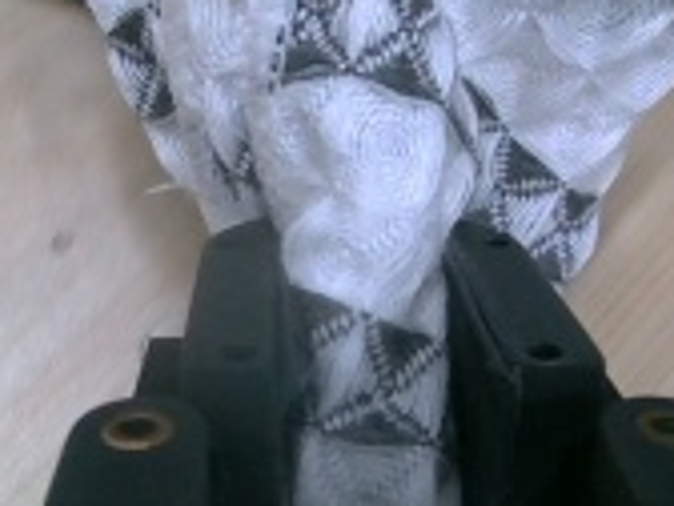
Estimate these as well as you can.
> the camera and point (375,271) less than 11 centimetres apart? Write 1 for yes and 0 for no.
1
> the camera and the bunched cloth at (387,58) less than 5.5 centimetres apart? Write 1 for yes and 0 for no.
0
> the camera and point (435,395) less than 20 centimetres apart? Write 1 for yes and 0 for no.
1
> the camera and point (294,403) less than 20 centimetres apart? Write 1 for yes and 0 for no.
1
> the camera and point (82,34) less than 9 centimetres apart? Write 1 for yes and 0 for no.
0
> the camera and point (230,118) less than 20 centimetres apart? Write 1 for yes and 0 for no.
1
